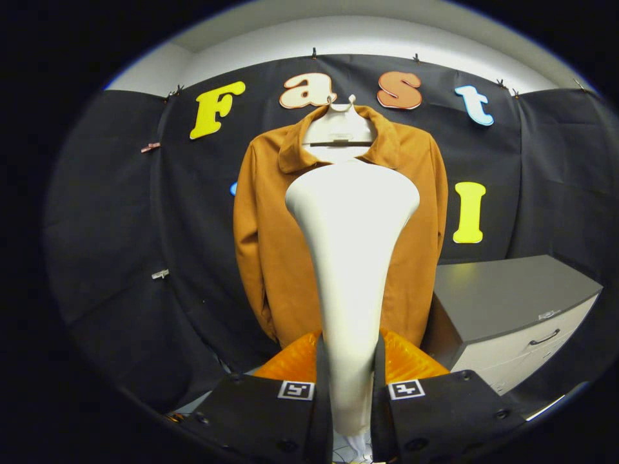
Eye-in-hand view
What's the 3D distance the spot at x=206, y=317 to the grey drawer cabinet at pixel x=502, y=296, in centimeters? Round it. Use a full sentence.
distance from the spot at x=206, y=317 to the grey drawer cabinet at pixel x=502, y=296 is roughly 128 centimeters
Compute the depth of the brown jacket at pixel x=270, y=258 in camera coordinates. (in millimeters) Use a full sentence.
The brown jacket at pixel x=270, y=258 lies at roughly 408 millimeters from the camera.
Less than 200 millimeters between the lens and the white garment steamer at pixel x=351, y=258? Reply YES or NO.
YES
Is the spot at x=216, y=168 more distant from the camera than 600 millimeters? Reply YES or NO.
YES
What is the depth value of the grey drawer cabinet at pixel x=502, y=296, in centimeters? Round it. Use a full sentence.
Measured from the camera, the grey drawer cabinet at pixel x=502, y=296 is 26 centimeters away.
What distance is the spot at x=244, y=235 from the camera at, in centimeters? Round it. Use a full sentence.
The distance from the camera to the spot at x=244, y=235 is 41 centimeters.
